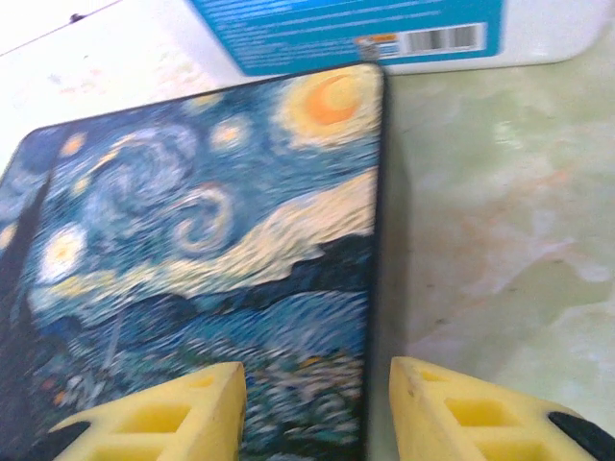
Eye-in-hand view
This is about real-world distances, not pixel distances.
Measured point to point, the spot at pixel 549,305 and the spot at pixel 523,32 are 14.5cm apart.
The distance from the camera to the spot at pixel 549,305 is 17.3cm.
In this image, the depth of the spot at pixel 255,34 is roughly 24.5cm.
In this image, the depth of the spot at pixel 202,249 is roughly 15.0cm.
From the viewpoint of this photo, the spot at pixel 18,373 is 16.1cm away.
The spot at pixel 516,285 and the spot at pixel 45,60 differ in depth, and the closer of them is the spot at pixel 516,285.
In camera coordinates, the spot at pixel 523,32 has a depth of 20.0cm.
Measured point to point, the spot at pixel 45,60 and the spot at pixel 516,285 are 60.0cm apart.
